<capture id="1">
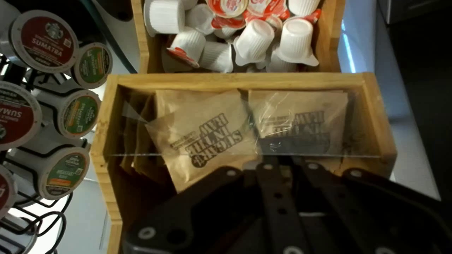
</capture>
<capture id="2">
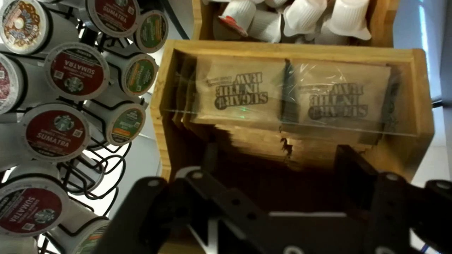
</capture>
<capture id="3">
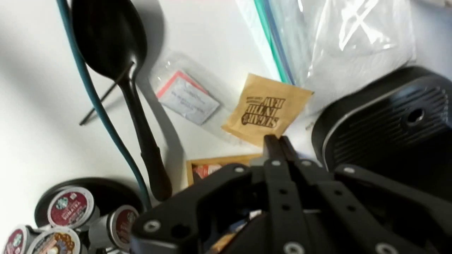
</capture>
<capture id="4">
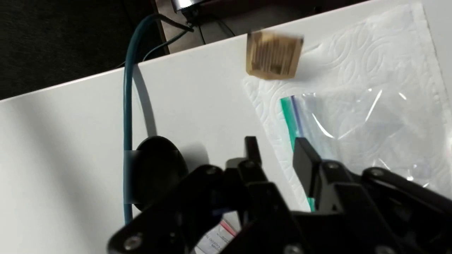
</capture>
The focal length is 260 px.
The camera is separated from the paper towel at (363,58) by 0.264 metres.
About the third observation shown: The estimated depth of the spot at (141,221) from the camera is 0.089 metres.
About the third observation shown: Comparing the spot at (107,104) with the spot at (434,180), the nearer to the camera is the spot at (107,104).
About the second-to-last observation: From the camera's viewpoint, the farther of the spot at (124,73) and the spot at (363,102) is the spot at (363,102).
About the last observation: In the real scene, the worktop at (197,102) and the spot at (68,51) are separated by 0.995 metres, point to point.
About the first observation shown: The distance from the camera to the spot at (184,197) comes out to 0.101 metres.
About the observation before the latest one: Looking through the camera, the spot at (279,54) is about 0.304 metres away.
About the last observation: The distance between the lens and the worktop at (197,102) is 0.281 metres.
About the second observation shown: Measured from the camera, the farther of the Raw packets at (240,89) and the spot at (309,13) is the spot at (309,13).
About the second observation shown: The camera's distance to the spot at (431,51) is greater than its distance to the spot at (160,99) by 0.166 metres.
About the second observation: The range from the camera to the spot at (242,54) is 0.175 metres.
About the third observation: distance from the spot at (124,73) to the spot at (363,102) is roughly 0.299 metres
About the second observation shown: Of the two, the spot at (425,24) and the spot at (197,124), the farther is the spot at (425,24).
